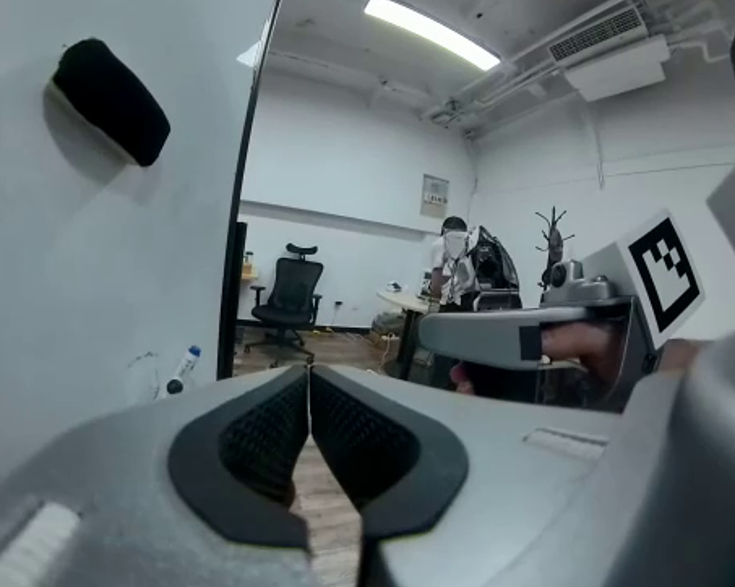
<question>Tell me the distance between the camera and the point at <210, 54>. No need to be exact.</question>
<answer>181 mm</answer>
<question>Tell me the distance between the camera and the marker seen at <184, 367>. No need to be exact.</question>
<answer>243 mm</answer>
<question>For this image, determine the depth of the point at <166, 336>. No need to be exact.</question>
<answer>252 mm</answer>
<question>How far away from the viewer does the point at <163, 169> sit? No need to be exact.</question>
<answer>184 mm</answer>
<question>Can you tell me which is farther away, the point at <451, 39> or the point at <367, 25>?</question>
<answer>the point at <367, 25></answer>
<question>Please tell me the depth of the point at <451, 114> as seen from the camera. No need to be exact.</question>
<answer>2657 mm</answer>
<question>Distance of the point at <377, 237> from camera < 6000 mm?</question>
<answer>yes</answer>
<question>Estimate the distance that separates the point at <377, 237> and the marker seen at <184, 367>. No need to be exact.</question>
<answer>2930 mm</answer>
